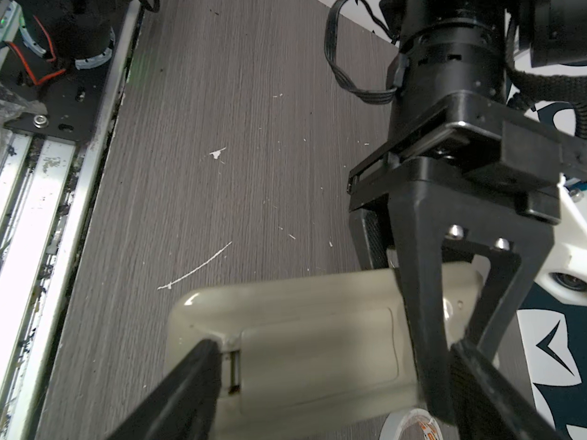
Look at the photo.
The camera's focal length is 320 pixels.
**If the hand keeps moving straight where it points, how far until the fingertips are level with the remote control @ (309, 328)? Answer in a sentence.**
Projected onto the approach axis, the distance from the fingertips to the remote control @ (309, 328) comes to 1.3 centimeters.

**How far must I translate sideways so my jaws align with the remote control @ (309, 328)? Answer in a sentence.**
The sideways correction needed to align the end effector with the remote control @ (309, 328) is 0.8 centimeters left.

